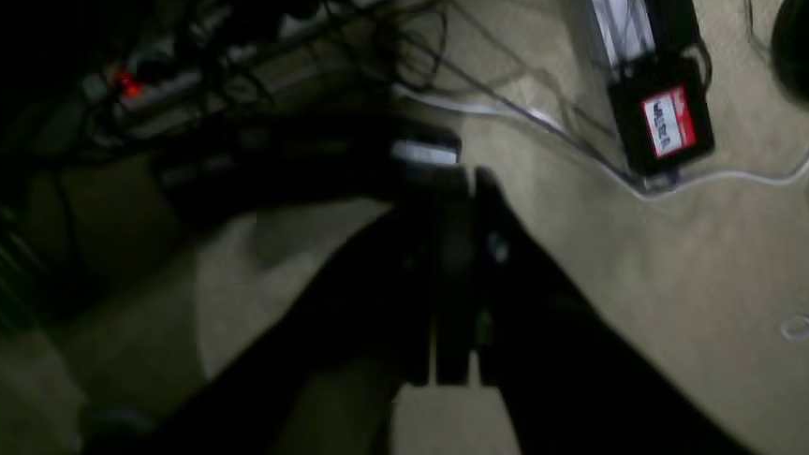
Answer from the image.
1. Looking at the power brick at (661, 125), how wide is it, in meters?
0.097 meters
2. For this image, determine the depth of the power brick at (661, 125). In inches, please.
22.8 inches
